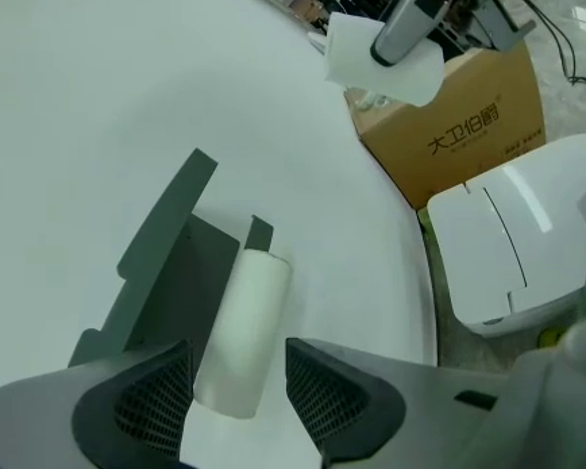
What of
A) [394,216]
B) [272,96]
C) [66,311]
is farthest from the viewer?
[394,216]

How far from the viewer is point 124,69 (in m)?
0.198

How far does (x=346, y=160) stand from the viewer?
646 mm

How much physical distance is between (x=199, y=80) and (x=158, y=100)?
0.126 metres

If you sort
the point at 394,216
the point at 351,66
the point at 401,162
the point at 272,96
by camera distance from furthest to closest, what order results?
the point at 401,162 → the point at 394,216 → the point at 272,96 → the point at 351,66

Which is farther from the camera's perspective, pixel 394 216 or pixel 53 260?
pixel 394 216

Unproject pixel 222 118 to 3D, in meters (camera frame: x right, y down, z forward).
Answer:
(-0.112, -0.202, 0.307)

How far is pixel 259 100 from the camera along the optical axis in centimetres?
42.3

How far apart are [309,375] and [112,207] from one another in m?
0.211

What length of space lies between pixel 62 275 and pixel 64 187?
0.087 metres

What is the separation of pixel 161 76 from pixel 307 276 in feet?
1.351

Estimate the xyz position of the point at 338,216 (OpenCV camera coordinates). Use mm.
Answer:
(99, -38, 452)

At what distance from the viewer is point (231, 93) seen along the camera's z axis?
358 mm

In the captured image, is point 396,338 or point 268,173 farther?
point 396,338

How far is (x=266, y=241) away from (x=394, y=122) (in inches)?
34.45

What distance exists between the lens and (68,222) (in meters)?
0.111

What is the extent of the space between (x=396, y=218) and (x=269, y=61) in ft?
2.467

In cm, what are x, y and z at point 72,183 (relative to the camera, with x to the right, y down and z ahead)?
(-20.6, -5.4, 12.0)

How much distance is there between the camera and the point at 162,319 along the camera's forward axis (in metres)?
0.147

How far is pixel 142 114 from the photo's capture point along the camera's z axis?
0.200 metres

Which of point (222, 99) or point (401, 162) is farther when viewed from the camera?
point (401, 162)

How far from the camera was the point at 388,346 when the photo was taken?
438mm

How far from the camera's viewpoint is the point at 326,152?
0.553 metres
